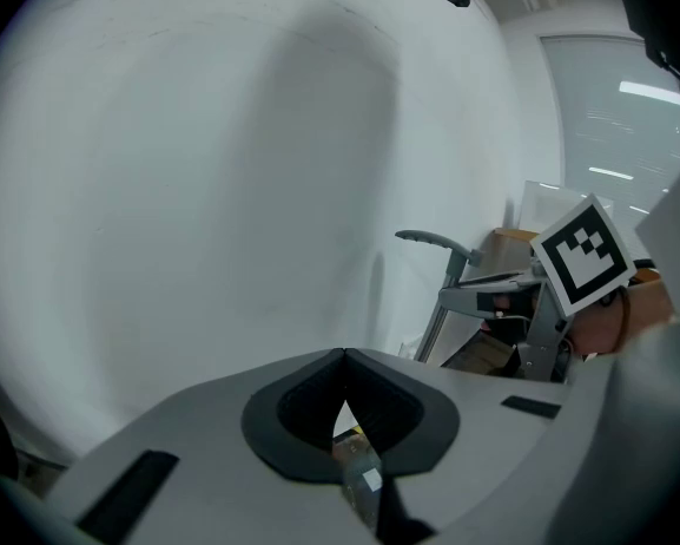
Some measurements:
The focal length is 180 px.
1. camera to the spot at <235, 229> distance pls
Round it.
Looks like 17 cm.
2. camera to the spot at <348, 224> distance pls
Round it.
Looks like 23 cm.
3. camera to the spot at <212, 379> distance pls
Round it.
Looks like 20 cm.
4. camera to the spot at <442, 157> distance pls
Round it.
Looks like 29 cm.
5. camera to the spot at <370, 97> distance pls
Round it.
Looks like 18 cm.
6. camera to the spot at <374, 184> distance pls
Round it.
Looks like 23 cm.
